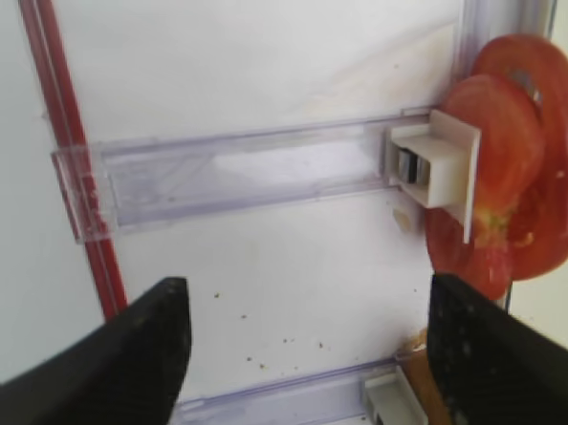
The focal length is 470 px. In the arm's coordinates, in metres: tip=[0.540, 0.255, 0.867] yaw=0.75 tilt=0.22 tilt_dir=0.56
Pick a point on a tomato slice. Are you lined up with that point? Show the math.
Tomato slice: pixel (549, 221)
Going straight down, the gripper lands at: (260, 180)
Gap right in the picture ≈ 0.092 m
Gap up in the picture ≈ 0.000 m
Picture right, in the arm's axes = (cos(yaw), sin(yaw)) = (cos(0.75), sin(0.75)) = (0.732, 0.682)
Picture up, in the arm's axes = (-sin(yaw), cos(yaw)) = (-0.682, 0.732)
Move = gap right × picture right + gap up × picture up = 0.092 × (0.732, 0.682) + 0.000 × (-0.682, 0.732) = (0.067, 0.063) m
Goal = tip + move = (0.540, 0.255) + (0.067, 0.063) = (0.607, 0.318) m
Length of the move = √(0.067² + 0.063²) = 0.092 m
Lined up (within 0.02 m)? 0.092 ≥ 0.02, so no
